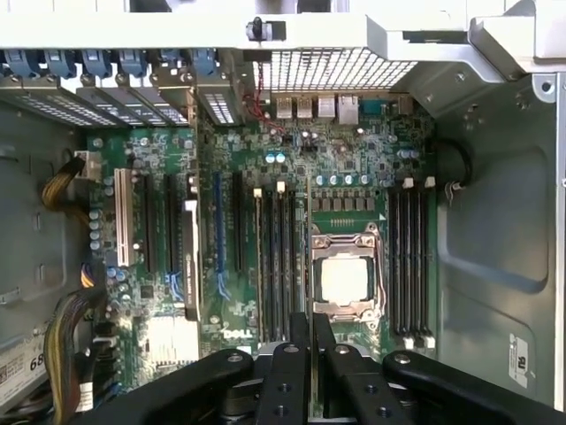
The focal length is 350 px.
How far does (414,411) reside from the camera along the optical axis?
95mm

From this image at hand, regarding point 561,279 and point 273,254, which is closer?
point 561,279

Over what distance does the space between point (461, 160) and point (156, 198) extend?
26.7 centimetres

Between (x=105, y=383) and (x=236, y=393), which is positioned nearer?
(x=236, y=393)

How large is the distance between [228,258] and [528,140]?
244 millimetres

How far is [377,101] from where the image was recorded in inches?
12.24

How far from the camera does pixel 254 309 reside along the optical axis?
32.6cm

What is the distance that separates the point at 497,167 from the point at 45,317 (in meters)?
0.350

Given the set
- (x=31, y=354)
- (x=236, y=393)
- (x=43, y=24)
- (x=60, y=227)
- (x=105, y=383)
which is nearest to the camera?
(x=236, y=393)

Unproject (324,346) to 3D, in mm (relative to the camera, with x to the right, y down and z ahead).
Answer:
(14, 43, 115)

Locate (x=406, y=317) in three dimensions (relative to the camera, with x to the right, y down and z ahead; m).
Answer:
(0.118, 0.096, 0.331)

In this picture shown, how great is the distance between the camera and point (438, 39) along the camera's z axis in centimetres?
19.1

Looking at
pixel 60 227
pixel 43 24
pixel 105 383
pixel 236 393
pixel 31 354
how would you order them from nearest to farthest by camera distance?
pixel 236 393 < pixel 43 24 < pixel 31 354 < pixel 60 227 < pixel 105 383

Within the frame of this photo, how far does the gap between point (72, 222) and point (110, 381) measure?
0.148 m

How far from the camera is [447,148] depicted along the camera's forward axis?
0.305m

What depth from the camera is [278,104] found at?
304 millimetres

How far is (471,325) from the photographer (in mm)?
279

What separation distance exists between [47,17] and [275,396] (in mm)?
193

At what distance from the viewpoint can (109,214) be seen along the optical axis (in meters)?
0.315

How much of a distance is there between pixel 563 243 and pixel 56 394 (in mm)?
333

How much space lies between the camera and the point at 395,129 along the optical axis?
32.6 centimetres

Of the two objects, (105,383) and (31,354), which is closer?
(31,354)

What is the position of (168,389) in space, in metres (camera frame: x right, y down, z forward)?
(-0.028, 0.042, 0.084)
